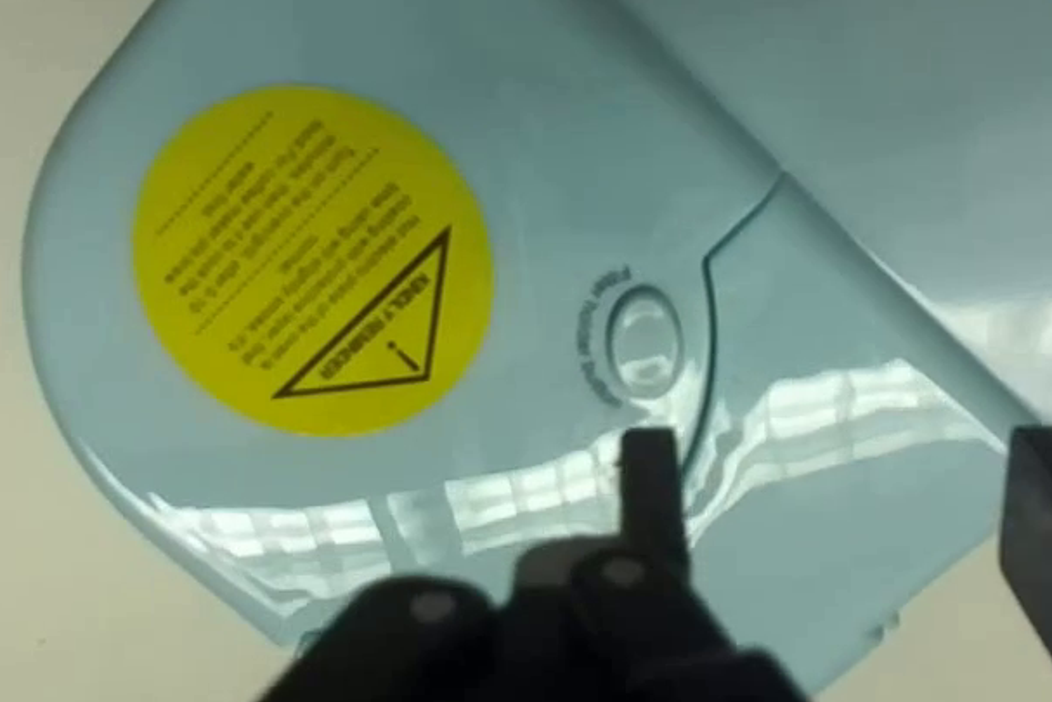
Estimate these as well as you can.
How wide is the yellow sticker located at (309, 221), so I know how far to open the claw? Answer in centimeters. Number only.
6.4
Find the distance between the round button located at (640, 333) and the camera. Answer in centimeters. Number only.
22.5
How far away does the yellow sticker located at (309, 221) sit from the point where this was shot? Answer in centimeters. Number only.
22.2
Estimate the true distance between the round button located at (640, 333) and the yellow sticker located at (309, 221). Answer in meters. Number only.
0.061
